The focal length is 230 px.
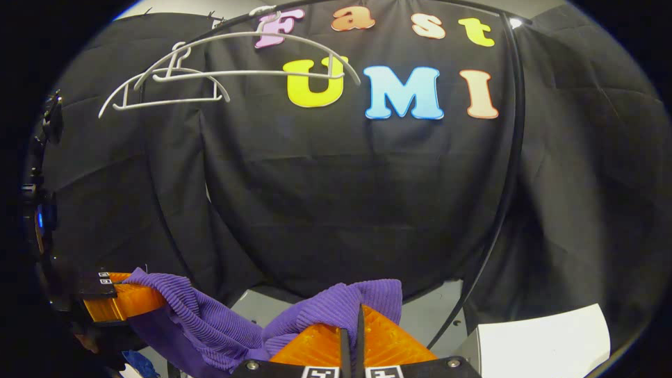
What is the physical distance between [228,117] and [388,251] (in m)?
1.087

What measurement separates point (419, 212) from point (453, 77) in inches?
29.44

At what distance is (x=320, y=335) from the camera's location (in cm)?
9.3

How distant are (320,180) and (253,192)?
1.087ft

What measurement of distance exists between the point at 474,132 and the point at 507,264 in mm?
720

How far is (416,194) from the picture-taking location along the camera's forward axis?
917mm

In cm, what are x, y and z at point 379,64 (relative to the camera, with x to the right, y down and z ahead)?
(18.0, -64.4, 85.3)

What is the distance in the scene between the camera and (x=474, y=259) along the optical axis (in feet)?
3.233

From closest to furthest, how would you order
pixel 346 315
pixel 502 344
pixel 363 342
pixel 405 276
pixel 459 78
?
1. pixel 363 342
2. pixel 346 315
3. pixel 502 344
4. pixel 459 78
5. pixel 405 276

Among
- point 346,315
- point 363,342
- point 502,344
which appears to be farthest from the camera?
point 502,344

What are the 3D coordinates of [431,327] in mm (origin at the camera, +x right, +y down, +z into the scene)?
(498, 835, 889)

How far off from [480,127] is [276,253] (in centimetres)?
119.7

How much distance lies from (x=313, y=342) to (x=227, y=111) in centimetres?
117.8

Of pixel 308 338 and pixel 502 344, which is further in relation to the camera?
pixel 502 344

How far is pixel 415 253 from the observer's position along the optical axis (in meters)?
0.980

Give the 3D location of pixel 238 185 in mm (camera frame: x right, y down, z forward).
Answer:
(-473, -27, 1003)

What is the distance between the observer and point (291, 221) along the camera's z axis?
99.7 centimetres

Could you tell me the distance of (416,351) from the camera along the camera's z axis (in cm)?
7.0

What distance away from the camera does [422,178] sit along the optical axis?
35.53 inches

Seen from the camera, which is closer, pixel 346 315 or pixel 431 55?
pixel 346 315

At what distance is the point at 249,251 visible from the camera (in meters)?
1.103

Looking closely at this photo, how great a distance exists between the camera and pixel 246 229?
1036 millimetres

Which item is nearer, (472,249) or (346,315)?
(346,315)
